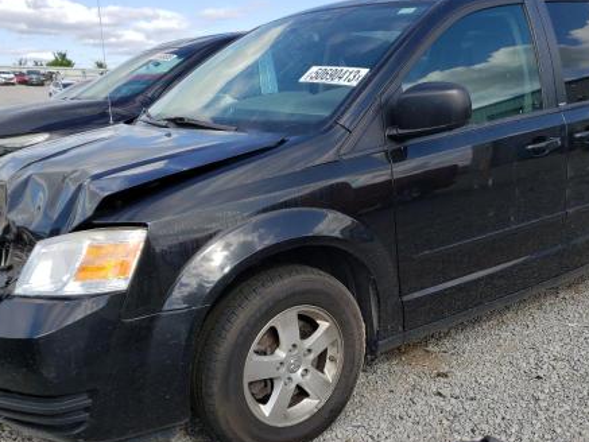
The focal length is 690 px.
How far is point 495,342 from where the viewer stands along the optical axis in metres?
3.60

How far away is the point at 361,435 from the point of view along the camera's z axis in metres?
2.82

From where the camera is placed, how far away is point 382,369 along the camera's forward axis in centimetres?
338

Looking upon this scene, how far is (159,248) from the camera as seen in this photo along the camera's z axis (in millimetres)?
2354

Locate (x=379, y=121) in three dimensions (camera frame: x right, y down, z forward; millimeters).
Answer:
(353, -411, 2880)

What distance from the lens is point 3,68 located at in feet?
116

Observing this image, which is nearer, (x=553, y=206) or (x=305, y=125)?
(x=305, y=125)

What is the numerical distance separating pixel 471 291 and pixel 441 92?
1007mm

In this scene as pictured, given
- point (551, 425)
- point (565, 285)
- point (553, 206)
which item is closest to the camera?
point (551, 425)

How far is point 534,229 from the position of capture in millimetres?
3397

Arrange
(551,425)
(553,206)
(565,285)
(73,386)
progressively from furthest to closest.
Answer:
(565,285) → (553,206) → (551,425) → (73,386)

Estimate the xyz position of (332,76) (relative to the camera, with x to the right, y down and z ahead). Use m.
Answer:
(0.17, -0.64, 3.08)

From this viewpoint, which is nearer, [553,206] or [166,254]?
[166,254]

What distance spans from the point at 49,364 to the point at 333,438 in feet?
3.84

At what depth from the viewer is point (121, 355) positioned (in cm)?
233

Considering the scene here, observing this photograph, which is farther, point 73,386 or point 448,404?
point 448,404

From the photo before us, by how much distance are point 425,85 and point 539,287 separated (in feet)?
4.62

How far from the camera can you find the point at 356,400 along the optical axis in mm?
3096

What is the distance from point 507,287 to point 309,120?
1334 millimetres

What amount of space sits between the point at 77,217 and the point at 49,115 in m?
4.11

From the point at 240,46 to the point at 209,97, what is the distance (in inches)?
21.6

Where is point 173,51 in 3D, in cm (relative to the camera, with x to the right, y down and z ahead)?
(-117, -164, 693)

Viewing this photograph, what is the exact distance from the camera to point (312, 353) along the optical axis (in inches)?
107
